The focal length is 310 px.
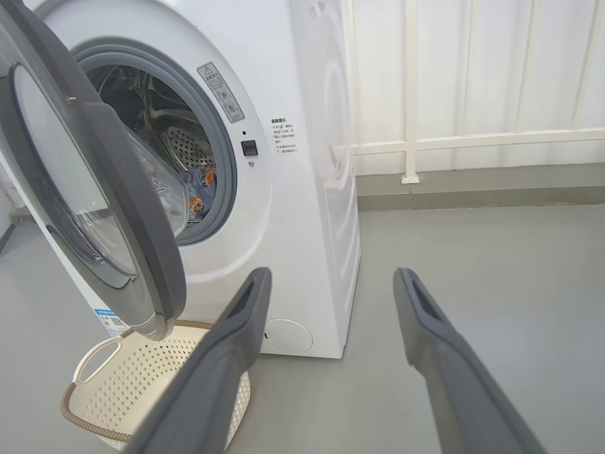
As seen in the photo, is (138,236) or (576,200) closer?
(138,236)

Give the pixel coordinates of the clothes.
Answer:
(196, 190)

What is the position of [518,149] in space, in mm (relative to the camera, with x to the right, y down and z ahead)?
(770, -277, 1046)

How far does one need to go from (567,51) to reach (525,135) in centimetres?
26.3

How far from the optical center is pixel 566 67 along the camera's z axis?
0.869m

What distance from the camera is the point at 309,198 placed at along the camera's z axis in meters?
0.430

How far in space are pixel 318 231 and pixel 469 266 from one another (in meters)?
0.536

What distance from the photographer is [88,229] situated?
51.1 centimetres

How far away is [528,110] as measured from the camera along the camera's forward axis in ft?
3.135

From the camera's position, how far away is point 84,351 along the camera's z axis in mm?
768

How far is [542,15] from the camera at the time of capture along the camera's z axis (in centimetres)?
82.4

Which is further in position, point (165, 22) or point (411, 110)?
point (411, 110)

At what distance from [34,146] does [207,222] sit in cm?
29.9

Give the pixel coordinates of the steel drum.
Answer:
(184, 142)

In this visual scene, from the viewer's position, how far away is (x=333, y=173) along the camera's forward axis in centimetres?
50.8

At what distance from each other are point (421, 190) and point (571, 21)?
64.7 cm

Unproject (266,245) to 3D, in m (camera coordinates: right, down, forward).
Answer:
(-0.056, 0.029, 0.489)

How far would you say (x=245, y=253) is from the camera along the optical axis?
52.7 cm

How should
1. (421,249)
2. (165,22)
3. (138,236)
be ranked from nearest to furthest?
(138,236) < (165,22) < (421,249)
